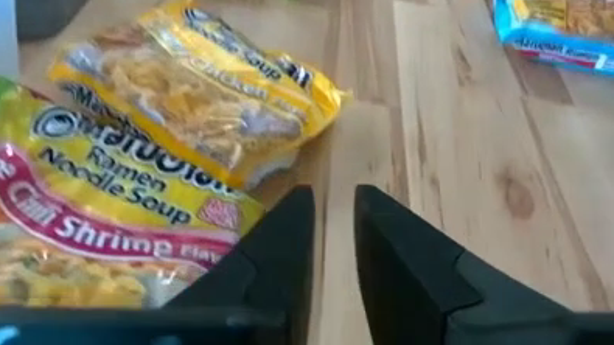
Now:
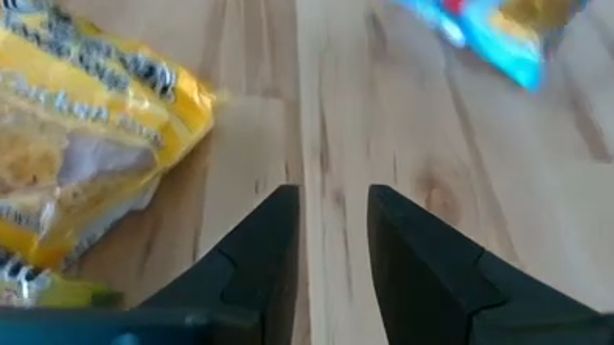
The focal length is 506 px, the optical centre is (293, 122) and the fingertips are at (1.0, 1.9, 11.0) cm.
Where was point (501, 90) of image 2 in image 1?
[570, 117]
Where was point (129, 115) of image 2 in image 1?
[282, 98]
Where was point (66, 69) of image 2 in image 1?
[236, 60]
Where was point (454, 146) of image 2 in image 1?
[529, 157]
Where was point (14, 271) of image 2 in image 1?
[217, 186]
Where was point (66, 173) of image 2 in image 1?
[244, 129]
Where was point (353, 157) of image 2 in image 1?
[445, 154]
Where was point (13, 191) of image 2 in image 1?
[209, 137]
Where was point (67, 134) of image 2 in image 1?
[241, 104]
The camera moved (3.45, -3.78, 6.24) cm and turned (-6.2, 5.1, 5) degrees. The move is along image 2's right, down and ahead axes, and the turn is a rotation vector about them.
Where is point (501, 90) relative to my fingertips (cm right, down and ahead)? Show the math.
Same point in image 1: (570, 117)
Lens distortion: small
With the camera's turn undone = (570, 117) rotated by (6.2, -5.1, -5) degrees = (513, 42)
Shift in y = 42 - 90 = -48 px
Pixels from centre = 42 - 122 = -80 px
Depth = (focal length * move down - pixels from centre * move ahead) / shift = (506 * (-3.78) - (-80) * 6.24) / (-48) = (-1912.68 - (-499.2)) / (-48) = -1413.48 / (-48) = 29.4 cm
Right of the camera = (x - centre x) * depth / focal length = (501 - 293) * 29.4 / 506 = 12.1 cm
Down from the camera = (y - centre y) * depth / focal length = (90 - 122) * 29.4 / 506 = -1.9 cm
From the fingertips = (right, down, depth) - fingertips = (12.1, -1.9, 29.4) - (1.0, 1.9, 11.0) = (11.1, -3.8, 18.4) cm
Would the fingertips close on that exact spot? no
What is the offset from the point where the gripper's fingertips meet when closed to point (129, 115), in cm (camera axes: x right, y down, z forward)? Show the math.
Same point in image 1: (282, 98)
Lens distortion: small
With the camera's turn undone = (282, 98) rotated by (6.2, -5.1, -5) degrees = (232, 45)
Shift in x = 232 - 129 = 103 px
Pixels from centre = 232 - 293 = -61 px
Depth = (focal length * move right - pixels from centre * move ahead) / shift = (506 * 3.45 - (-61) * 6.24) / 103 = (1745.7 - (-380.64)) / 103 = 2126.34 / 103 = 20.6 cm
Right of the camera = (x - centre x) * depth / focal length = (129 - 293) * 20.6 / 506 = -6.7 cm
Down from the camera = (y - centre y) * depth / focal length = (115 - 122) * 20.6 / 506 = -0.3 cm
From the fingertips = (right, down, depth) - fingertips = (-6.7, -0.3, 20.6) - (1.0, 1.9, 11.0) = (-7.7, -2.2, 9.6) cm
Would the fingertips close on that exact spot? no
